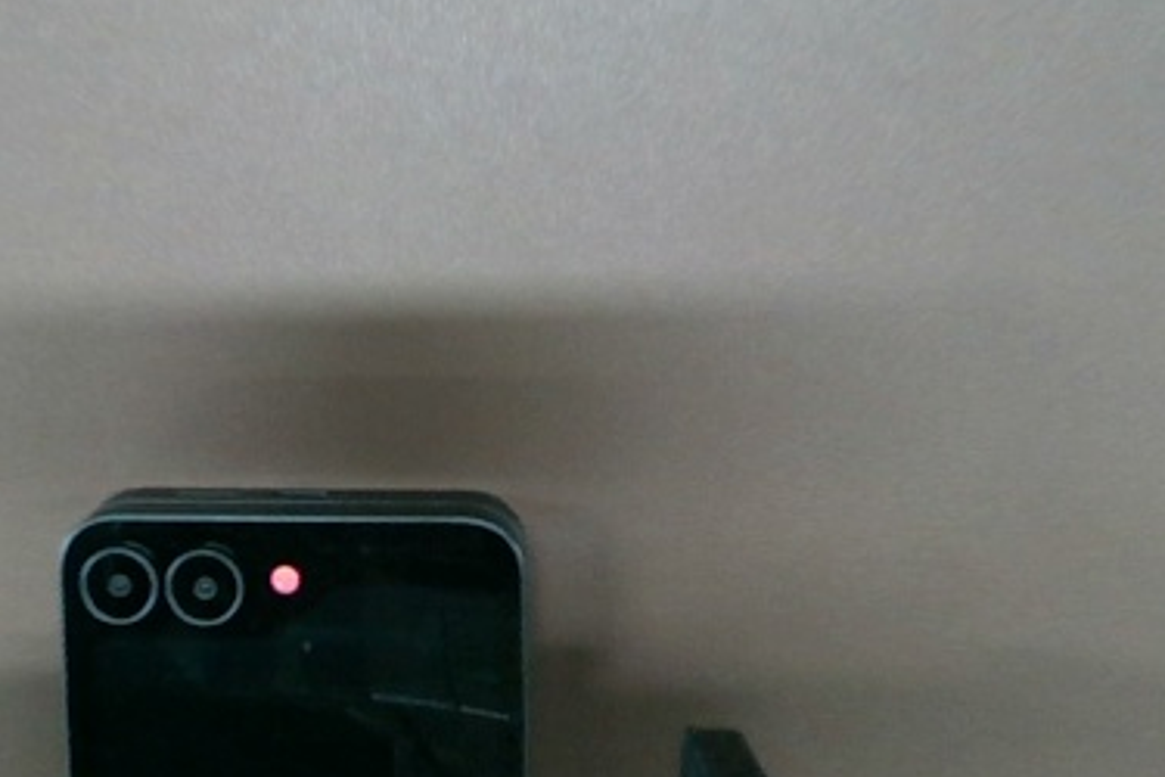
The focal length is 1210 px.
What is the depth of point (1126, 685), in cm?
18.6
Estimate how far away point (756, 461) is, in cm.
18.6
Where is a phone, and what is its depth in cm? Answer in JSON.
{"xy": [293, 666], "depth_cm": 17.0}
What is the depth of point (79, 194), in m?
0.188
